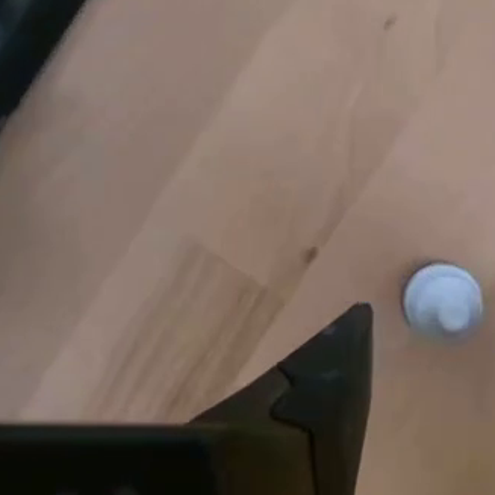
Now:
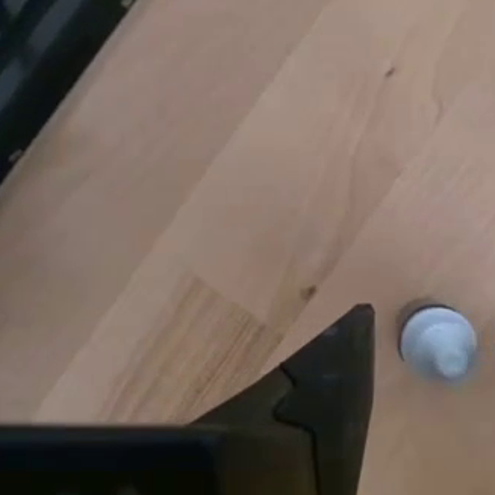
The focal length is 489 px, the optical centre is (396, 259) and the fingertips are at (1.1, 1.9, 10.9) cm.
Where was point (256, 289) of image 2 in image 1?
[256, 254]
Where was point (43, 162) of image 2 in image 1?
[32, 125]
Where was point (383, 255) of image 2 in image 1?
[385, 214]
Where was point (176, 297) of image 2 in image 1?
[175, 263]
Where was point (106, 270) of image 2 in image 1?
[102, 237]
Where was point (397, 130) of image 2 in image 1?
[397, 85]
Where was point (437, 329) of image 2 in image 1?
[441, 286]
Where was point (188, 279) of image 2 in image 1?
[186, 245]
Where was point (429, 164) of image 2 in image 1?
[430, 120]
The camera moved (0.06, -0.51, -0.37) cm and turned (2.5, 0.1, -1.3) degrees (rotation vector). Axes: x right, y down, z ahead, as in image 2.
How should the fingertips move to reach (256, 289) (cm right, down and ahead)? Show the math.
In image 1: (256, 254)
Lens distortion: small
Without the rotation = (256, 254) rotated by (-2.5, -0.1, 1.3) degrees = (255, 272)
Shift in y = 272 - 289 = -17 px
Pixels from centre = 272 - 259 = 13 px
Depth = (focal length * move down - pixels from centre * move ahead) / shift = (489 * (-0.51) - 13 * (-0.37)) / (-17) = (-249.39 - (-4.81)) / (-17) = -244.58 / (-17) = 14.4 cm
Right of the camera = (x - centre x) * depth / focal length = (256 - 396) * 14.4 / 489 = -4.1 cm
Down from the camera = (y - centre y) * depth / focal length = (289 - 259) * 14.4 / 489 = 0.9 cm
From the fingertips = (right, down, depth) - fingertips = (-4.1, 0.9, 14.4) - (1.1, 1.9, 10.9) = (-5.2, -1.0, 3.5) cm
Between the fingers? no
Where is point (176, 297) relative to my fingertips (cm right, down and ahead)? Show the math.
In image 1: (175, 263)
Lens distortion: small
Without the rotation = (175, 263) rotated by (-2.5, -0.1, 1.3) degrees = (173, 279)
Shift in y = 279 - 297 = -18 px
Pixels from centre = 279 - 259 = 20 px
Depth = (focal length * move down - pixels from centre * move ahead) / shift = (489 * (-0.51) - 20 * (-0.37)) / (-18) = (-249.39 - (-7.4)) / (-18) = -241.99 / (-18) = 13.4 cm
Right of the camera = (x - centre x) * depth / focal length = (176 - 396) * 13.4 / 489 = -6.0 cm
Down from the camera = (y - centre y) * depth / focal length = (297 - 259) * 13.4 / 489 = 1.0 cm
From the fingertips = (right, down, depth) - fingertips = (-6.0, 1.0, 13.4) - (1.1, 1.9, 10.9) = (-7.1, -0.9, 2.5) cm
Between the fingers? no
